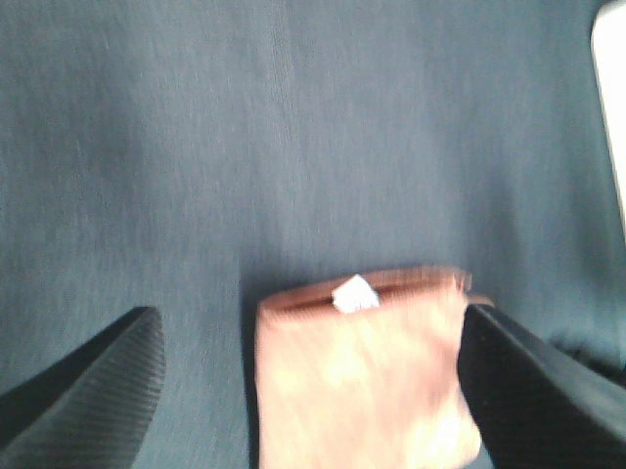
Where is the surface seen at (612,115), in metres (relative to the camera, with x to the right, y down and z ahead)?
(0.282, -0.091, 0.455)

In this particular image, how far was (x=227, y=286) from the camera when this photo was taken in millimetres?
258

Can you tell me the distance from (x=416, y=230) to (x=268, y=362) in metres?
0.148

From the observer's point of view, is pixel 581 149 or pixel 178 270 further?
pixel 581 149

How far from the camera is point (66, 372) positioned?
0.085m

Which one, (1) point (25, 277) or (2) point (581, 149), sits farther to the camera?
(2) point (581, 149)

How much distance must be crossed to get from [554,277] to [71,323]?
36.6cm

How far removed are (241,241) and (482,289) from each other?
0.200 m

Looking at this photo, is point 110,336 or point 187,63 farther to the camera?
point 187,63

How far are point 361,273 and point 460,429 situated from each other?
10.9 centimetres

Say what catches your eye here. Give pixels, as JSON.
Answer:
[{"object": "tag", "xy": [353, 293]}, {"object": "towel", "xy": [362, 380]}]

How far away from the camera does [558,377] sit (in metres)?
0.084

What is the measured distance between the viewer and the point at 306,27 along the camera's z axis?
29.0 centimetres

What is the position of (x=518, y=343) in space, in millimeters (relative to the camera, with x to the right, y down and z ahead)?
(41, 26, 96)

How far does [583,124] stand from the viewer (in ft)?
1.449

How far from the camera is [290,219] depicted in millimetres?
280

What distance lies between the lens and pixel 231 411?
25.7cm

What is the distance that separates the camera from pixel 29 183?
211 millimetres
